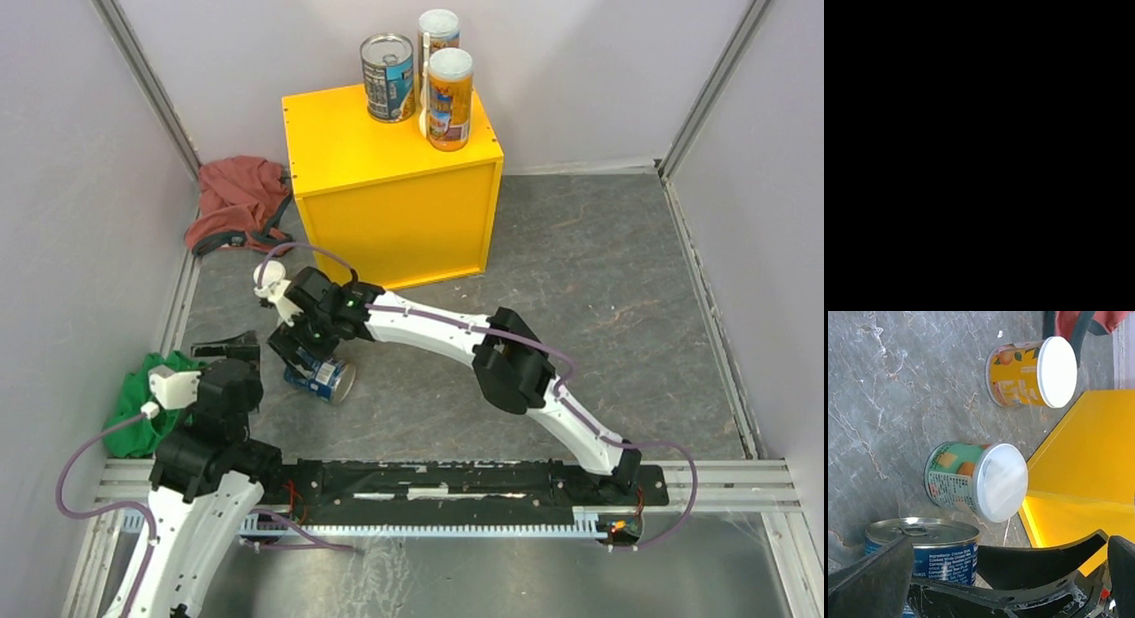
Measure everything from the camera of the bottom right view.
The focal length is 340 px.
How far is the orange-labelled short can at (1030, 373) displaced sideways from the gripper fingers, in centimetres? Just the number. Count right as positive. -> 2
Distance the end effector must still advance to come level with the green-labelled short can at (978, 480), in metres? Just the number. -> 0.10
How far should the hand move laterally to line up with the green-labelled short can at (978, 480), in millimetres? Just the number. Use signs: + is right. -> -24
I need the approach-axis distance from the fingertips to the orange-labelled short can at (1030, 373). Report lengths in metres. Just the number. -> 0.21
